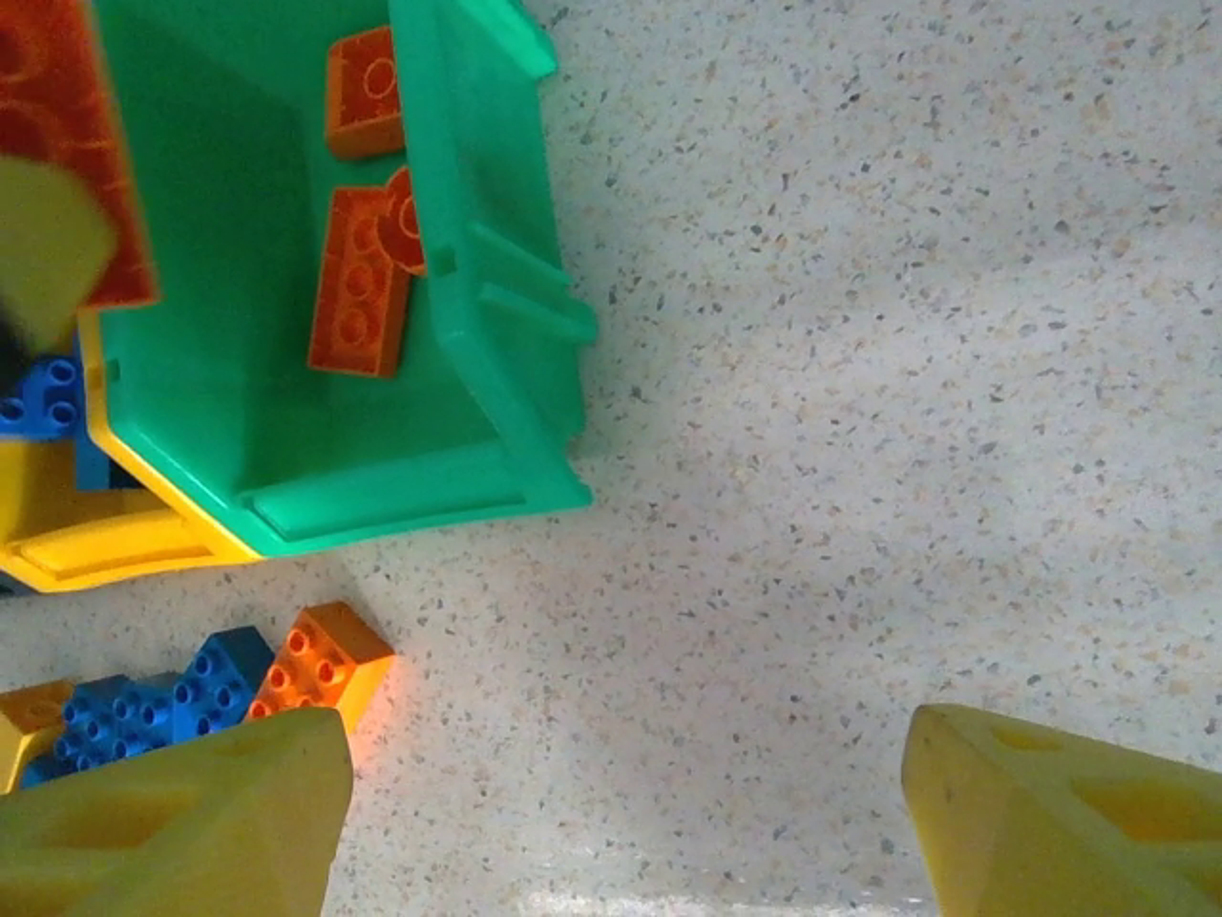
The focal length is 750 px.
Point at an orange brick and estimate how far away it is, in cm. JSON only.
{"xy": [333, 660], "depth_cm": 25.0}
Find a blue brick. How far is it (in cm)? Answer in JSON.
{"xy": [214, 692], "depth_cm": 27.0}
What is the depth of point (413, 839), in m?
0.261
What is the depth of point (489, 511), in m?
0.211
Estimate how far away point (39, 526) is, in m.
0.286
